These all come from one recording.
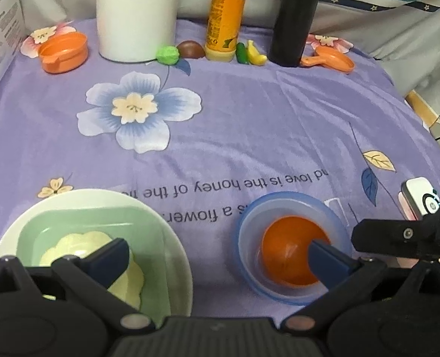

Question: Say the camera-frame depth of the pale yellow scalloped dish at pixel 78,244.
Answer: 8.7 in.

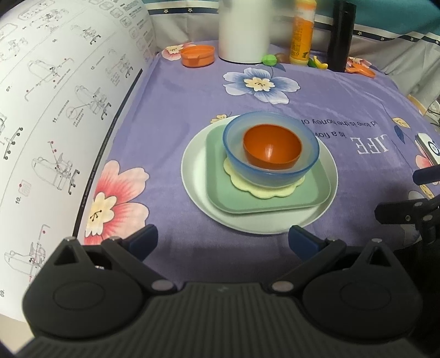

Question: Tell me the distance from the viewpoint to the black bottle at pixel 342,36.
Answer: 15.6 in.

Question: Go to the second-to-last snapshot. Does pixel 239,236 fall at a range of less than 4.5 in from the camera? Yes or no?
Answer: No.

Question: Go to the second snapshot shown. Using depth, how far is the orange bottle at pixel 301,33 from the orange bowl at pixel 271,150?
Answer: 15.9 in.

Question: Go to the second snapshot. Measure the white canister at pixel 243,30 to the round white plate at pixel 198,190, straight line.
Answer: 16.8 in.

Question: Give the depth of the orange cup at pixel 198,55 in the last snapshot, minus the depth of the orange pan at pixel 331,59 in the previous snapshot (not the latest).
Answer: -3.5 in.

